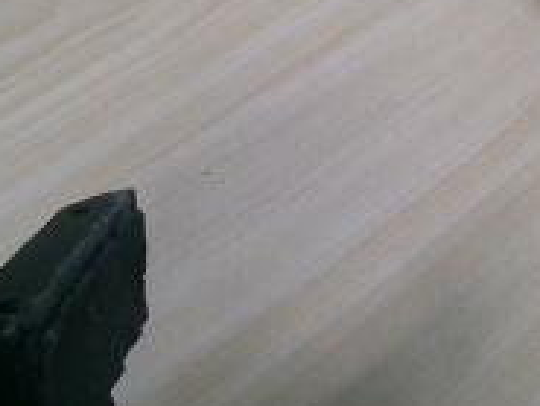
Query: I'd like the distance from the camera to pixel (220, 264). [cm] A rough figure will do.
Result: about 14 cm
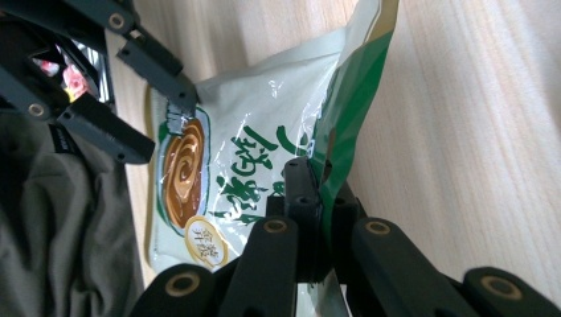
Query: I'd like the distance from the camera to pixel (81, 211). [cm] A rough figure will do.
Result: about 28 cm
